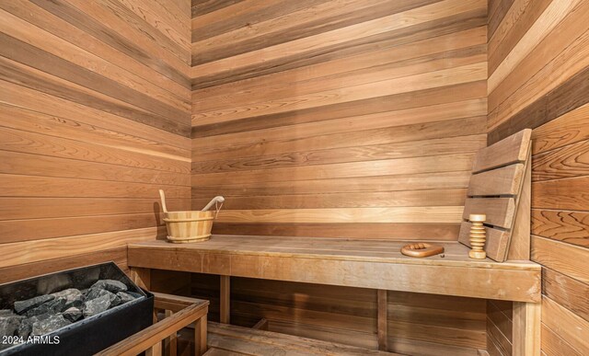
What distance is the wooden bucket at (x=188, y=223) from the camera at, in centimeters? 153.2 cm
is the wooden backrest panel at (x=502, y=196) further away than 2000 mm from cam no
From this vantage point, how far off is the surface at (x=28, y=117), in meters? 1.226 m
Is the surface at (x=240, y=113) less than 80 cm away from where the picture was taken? no
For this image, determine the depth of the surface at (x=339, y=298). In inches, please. 66.8 in
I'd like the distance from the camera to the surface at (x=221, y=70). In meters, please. 2.037 m
